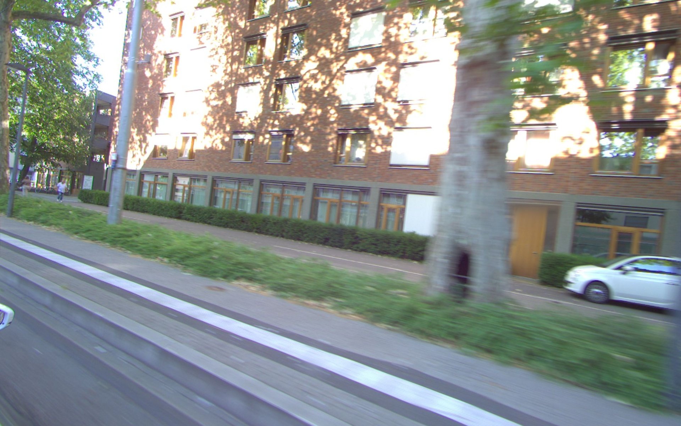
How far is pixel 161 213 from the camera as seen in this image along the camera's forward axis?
23.6 meters

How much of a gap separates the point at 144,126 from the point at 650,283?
3247cm

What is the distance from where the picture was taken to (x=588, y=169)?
13.2 metres

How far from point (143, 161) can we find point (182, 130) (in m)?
5.29

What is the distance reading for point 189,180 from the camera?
25508 mm

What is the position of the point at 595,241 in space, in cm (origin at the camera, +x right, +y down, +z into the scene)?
(949, 69, 1309)

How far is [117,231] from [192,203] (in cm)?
1865

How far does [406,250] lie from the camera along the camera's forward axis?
14.6 meters

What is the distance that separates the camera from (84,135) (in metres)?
41.3

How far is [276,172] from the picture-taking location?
21.0 meters

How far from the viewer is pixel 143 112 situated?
28911mm

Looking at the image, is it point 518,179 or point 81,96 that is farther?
point 81,96

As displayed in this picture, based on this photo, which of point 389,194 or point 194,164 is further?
point 194,164

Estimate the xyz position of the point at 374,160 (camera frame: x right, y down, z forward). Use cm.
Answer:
(163, -303, 1776)

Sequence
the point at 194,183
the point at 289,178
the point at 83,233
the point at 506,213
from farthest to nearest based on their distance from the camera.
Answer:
the point at 194,183, the point at 289,178, the point at 83,233, the point at 506,213

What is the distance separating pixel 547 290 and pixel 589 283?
1.18m

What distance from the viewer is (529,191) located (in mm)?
14090

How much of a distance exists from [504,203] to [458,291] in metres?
1.18

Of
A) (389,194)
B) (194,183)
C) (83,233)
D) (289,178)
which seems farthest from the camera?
(194,183)

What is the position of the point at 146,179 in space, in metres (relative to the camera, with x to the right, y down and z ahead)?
(-16.07, -3.37, 28.77)

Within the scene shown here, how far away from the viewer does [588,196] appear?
43.0 ft

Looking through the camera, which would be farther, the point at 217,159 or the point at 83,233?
the point at 217,159

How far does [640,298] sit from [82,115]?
176 feet
